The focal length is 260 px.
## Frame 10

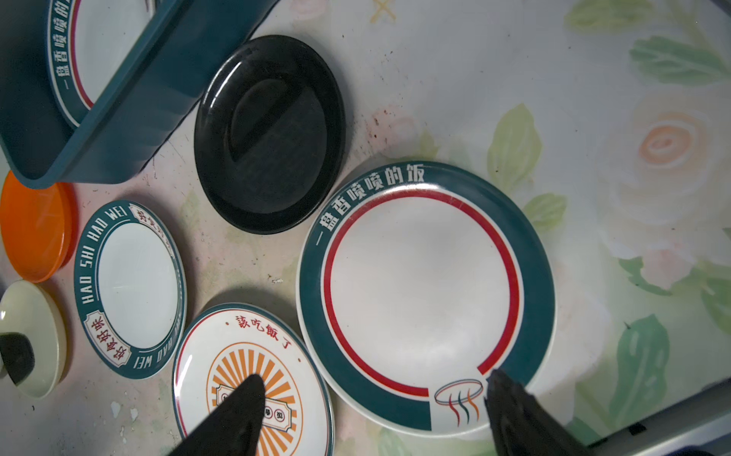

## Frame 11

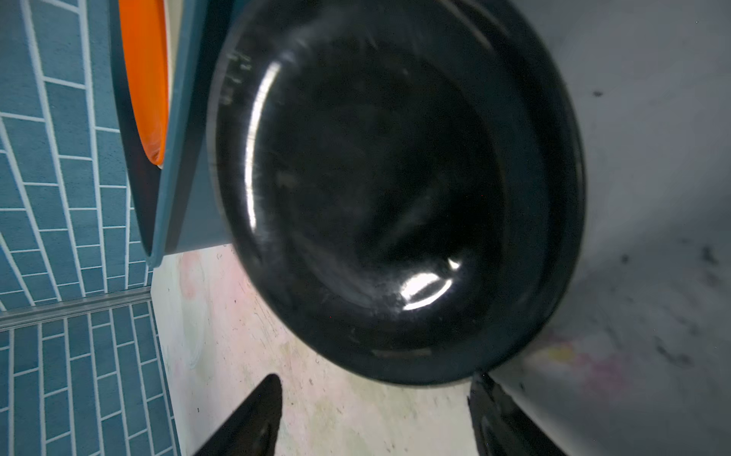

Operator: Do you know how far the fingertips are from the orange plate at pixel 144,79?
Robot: 294 millimeters.
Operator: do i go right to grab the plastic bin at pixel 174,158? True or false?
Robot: False.
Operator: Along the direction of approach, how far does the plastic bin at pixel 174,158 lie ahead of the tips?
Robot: 60 millimeters.
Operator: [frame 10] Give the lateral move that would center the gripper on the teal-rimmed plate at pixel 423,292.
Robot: Right: 42 millimeters.
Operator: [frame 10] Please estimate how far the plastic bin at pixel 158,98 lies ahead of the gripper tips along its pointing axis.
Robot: 192 millimeters.
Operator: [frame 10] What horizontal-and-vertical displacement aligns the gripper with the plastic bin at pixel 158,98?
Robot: Left: 183 millimeters, then up: 88 millimeters.
